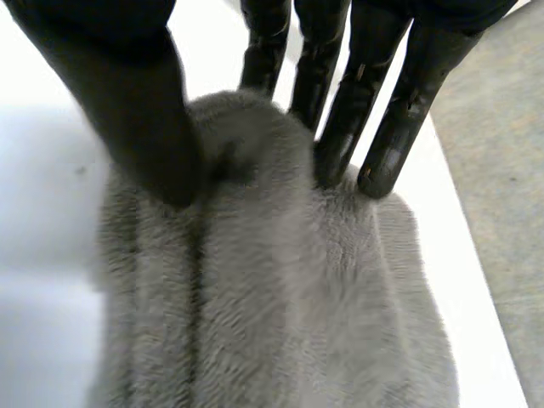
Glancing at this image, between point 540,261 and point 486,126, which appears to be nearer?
point 540,261

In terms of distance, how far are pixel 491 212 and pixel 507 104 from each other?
0.23 m

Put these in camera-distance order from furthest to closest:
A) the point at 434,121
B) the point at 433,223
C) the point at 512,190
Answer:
1. the point at 434,121
2. the point at 512,190
3. the point at 433,223

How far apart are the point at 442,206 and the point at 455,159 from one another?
0.651 feet

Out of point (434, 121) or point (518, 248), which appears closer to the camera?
point (518, 248)

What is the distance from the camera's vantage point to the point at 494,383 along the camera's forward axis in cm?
45.0

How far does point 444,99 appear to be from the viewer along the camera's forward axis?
774 mm

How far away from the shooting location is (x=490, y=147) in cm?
67.0

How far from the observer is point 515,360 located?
54.3 cm

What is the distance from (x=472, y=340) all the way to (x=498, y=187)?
33.2 cm

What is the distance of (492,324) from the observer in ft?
1.77

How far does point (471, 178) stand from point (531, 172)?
9.9 cm

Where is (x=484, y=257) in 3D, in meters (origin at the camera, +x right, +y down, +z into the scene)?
(0.403, 0.104, 0.620)

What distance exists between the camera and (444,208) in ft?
1.90

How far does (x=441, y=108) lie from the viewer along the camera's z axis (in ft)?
2.54

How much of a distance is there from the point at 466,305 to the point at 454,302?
0.145 ft

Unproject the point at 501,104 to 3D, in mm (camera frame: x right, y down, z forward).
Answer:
(476, -199, 681)

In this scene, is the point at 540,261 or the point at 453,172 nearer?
the point at 540,261

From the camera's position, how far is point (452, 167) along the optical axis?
711 mm

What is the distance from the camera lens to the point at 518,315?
559 mm

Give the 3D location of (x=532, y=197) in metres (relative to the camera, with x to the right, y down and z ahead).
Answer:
(0.472, -0.006, 0.594)

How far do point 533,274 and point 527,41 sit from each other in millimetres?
474

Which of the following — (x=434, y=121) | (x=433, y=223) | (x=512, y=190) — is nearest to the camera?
(x=433, y=223)
